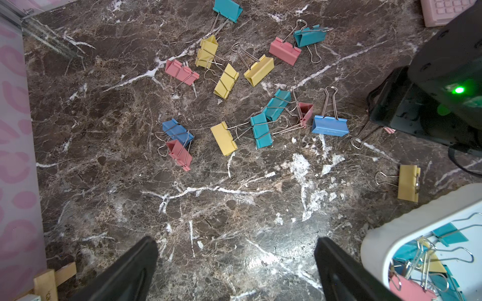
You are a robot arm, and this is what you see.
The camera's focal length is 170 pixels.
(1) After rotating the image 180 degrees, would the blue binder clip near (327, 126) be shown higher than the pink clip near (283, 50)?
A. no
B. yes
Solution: B. yes
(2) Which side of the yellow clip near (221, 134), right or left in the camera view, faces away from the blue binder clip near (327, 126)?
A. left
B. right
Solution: A. left
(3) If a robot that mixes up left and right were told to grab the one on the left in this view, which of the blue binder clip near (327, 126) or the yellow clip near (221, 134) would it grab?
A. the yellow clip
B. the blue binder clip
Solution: B. the blue binder clip
